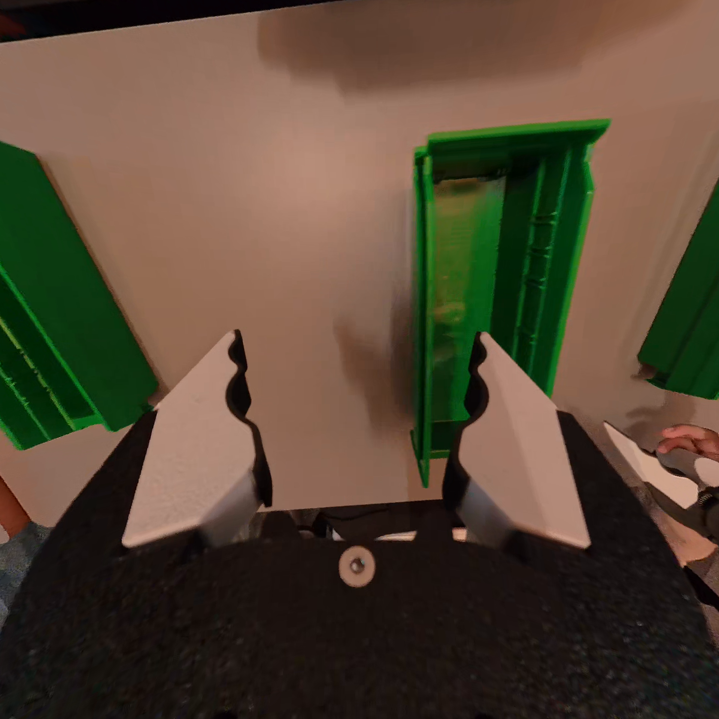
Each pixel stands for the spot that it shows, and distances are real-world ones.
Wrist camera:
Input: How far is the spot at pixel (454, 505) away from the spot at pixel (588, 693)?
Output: 4.0 centimetres
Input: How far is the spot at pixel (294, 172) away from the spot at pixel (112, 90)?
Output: 17.6 centimetres
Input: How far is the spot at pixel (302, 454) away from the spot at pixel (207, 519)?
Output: 39.8 centimetres
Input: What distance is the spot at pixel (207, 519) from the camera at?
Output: 6.0 centimetres
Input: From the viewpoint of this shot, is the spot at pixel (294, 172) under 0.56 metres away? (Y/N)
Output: Y
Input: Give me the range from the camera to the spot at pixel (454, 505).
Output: 7.7 centimetres
